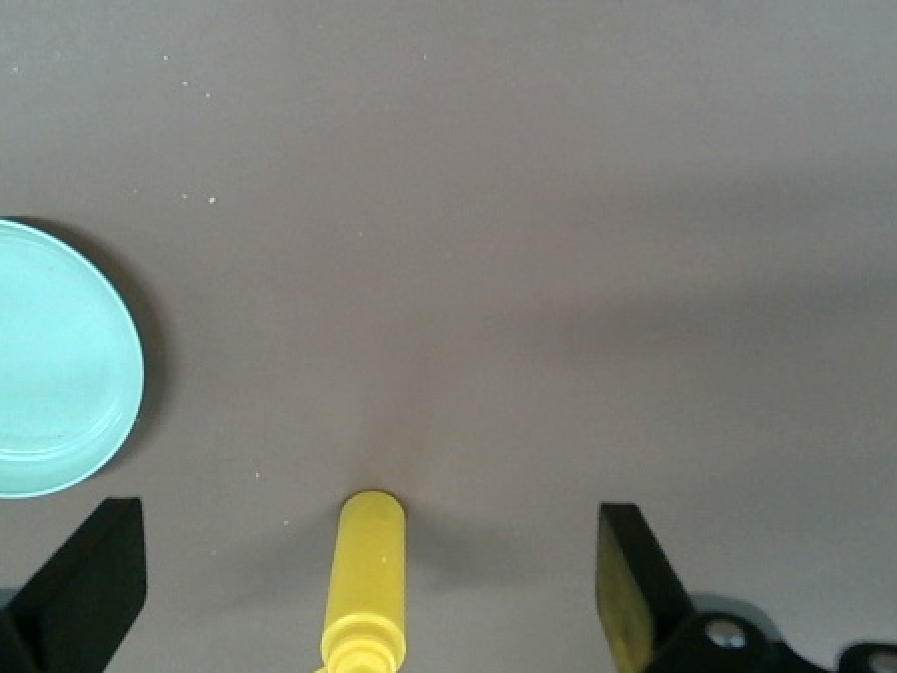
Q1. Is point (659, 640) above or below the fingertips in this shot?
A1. below

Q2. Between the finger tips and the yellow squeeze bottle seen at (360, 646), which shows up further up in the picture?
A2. the finger tips

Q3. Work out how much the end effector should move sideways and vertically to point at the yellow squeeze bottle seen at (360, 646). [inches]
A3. left: 0.9 inches, down: 7.2 inches

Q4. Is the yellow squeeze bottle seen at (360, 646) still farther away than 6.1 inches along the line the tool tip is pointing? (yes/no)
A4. yes

